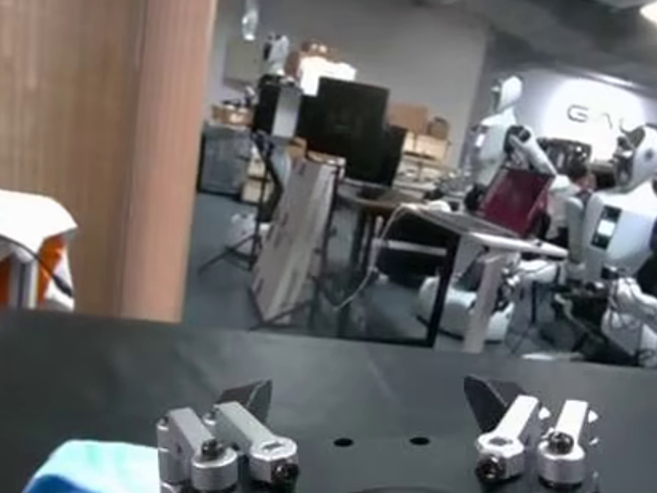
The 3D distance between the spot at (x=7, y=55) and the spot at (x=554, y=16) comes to 6.71 m.
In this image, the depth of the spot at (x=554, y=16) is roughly 6.57 m.
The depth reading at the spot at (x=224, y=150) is 5.94 m.
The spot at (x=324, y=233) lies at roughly 2.43 m from the camera.
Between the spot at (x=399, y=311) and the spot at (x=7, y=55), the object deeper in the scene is the spot at (x=399, y=311).
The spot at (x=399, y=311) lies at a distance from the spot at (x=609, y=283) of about 1.89 m.
